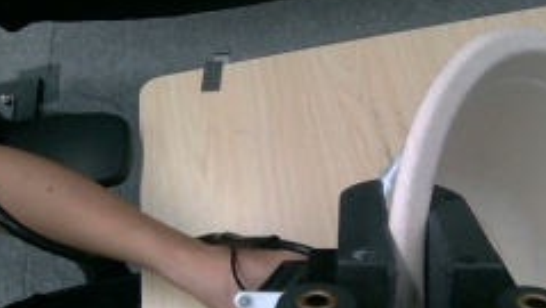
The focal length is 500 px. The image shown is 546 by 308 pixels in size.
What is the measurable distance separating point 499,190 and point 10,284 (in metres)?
1.296

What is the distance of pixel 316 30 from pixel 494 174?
1.348 metres

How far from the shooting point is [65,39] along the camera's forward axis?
1.593m

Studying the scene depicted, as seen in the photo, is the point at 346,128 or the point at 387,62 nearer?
the point at 346,128

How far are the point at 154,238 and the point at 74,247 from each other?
7.6 cm

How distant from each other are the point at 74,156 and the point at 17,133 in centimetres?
6.8

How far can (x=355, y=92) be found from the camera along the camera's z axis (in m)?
0.562

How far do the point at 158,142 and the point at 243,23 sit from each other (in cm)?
101.0

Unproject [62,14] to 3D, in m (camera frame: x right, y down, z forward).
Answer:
(-0.522, -0.350, 1.370)

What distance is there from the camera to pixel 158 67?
1481mm

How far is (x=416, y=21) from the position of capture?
1.416 meters

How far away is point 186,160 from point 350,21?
103.4cm

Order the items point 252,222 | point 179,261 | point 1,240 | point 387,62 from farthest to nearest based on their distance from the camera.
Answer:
point 1,240 > point 387,62 > point 252,222 > point 179,261

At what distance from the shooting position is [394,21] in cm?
142.8

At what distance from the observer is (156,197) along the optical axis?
530mm

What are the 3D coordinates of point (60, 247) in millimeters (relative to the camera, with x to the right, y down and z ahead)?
(-177, 80, 446)

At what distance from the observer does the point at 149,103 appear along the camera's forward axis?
597 mm

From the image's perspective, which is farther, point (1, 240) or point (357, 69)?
point (1, 240)

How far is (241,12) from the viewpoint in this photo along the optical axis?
153.0 cm

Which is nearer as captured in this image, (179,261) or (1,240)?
(179,261)

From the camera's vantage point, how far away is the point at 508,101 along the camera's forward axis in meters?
0.133

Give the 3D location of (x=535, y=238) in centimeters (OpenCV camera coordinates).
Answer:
(9.0, 2.9, 15.8)

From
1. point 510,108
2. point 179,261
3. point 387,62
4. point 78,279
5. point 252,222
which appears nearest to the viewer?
point 510,108
